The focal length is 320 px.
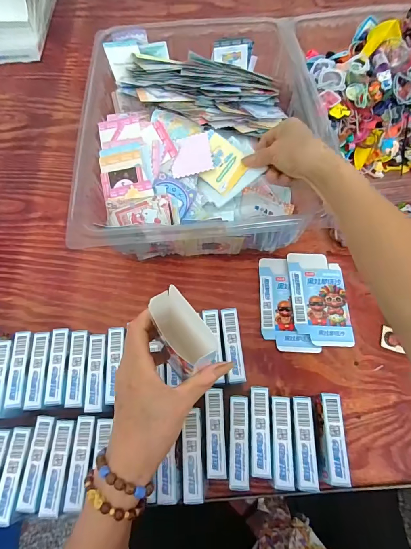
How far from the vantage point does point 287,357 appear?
0.449 m

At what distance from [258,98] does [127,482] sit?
53.8 centimetres

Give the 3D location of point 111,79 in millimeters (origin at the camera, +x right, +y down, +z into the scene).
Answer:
(-164, -340, 555)

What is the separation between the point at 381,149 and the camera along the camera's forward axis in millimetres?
564

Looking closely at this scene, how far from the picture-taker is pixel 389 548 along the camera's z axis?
460 mm

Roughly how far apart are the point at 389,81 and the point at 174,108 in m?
0.347

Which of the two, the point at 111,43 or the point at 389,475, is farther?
the point at 111,43

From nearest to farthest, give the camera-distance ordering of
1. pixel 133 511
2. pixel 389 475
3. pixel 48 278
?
pixel 133 511 → pixel 389 475 → pixel 48 278

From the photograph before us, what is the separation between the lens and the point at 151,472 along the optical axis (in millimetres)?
267

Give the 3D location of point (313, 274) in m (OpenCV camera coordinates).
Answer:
(0.169, 0.000, 0.498)

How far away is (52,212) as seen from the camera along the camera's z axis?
0.573 m

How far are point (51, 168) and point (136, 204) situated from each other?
0.901 ft

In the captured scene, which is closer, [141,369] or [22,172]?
[141,369]

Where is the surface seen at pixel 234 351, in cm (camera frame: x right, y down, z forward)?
(3.6, 9.5, 39.4)

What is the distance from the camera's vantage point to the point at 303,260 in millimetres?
511

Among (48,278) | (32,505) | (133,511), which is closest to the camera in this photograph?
(133,511)

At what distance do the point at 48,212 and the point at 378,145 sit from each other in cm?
59.8

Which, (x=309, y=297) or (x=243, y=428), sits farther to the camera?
(x=309, y=297)

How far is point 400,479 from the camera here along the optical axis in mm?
390

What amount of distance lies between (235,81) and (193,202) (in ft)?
0.780

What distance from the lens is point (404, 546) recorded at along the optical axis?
1.495ft

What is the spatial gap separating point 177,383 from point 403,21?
72.1cm

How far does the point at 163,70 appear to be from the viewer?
537 mm
